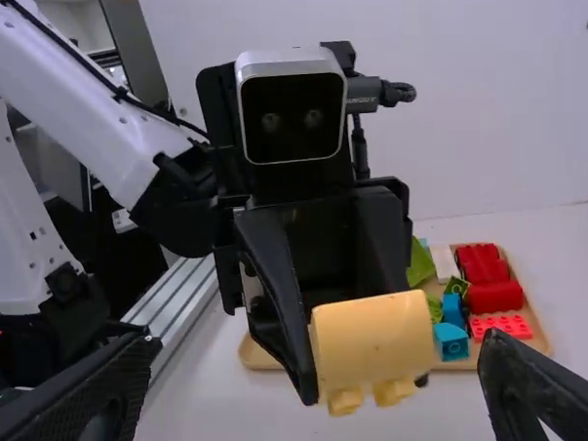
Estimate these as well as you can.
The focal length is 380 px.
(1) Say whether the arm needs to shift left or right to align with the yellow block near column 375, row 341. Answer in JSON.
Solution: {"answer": "right"}
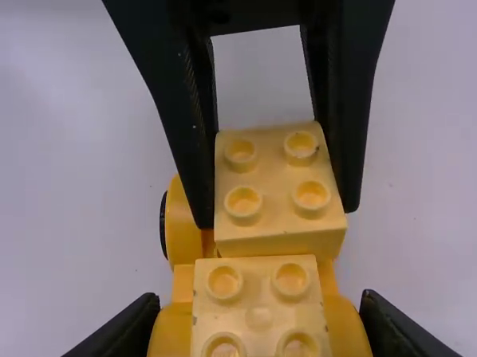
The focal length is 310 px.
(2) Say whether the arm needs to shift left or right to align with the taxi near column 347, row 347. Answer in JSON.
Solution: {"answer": "right"}
